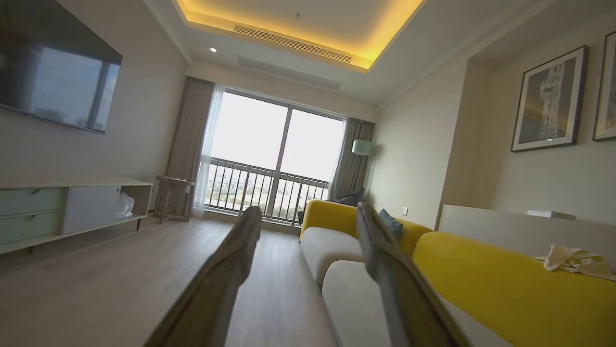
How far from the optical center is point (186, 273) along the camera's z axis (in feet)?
5.22

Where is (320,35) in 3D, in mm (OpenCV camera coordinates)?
(146, -1538, 2666)

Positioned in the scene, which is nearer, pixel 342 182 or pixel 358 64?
pixel 358 64

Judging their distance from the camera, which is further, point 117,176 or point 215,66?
point 215,66

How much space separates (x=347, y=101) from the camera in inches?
136.54

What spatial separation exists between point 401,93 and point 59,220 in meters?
3.31

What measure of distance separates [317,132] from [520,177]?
8.256 feet

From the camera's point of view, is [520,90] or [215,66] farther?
[215,66]

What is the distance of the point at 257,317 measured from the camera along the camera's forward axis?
1274 mm

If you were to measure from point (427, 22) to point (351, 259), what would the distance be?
1963 mm

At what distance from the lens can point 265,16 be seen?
255.4 centimetres

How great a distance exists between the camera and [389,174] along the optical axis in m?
2.71

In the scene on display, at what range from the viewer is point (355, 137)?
136.85 inches

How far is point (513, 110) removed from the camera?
64.18 inches

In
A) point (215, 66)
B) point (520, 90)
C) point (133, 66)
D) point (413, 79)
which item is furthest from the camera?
point (215, 66)

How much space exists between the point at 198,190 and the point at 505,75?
3.43m

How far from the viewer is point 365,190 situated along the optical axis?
3.27m

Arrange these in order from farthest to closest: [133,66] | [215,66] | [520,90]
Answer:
[215,66]
[133,66]
[520,90]

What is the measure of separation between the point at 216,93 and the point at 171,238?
79.01 inches

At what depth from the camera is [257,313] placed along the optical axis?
4.297ft

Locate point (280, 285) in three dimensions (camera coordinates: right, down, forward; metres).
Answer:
(-0.196, 0.822, 1.728)

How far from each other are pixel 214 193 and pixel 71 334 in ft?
8.47

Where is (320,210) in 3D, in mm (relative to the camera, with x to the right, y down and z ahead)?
(149, 423, 2633)
